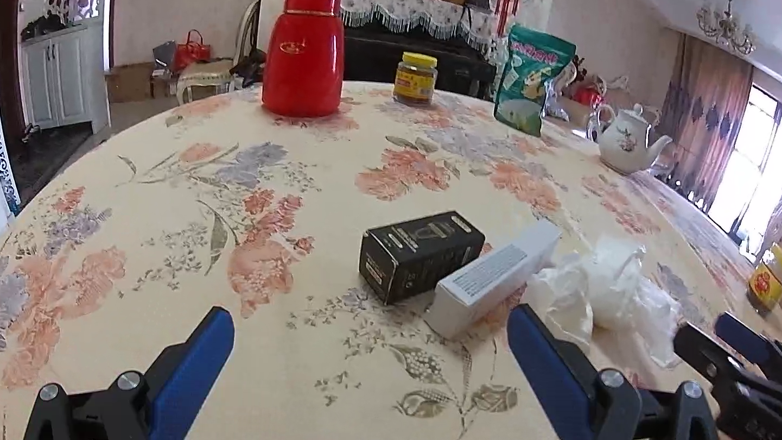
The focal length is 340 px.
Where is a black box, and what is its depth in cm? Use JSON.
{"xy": [407, 257], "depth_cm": 20.5}
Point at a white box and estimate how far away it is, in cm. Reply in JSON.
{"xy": [464, 296], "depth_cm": 18.8}
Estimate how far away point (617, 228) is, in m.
0.380
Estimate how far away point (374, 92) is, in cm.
73.9
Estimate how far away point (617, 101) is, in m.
3.369
